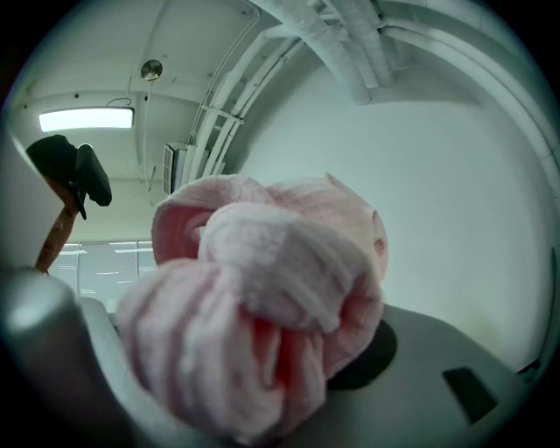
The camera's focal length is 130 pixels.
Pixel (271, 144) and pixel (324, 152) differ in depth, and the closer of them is pixel (324, 152).
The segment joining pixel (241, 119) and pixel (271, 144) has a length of 43 cm.
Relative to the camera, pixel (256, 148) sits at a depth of 131 cm.
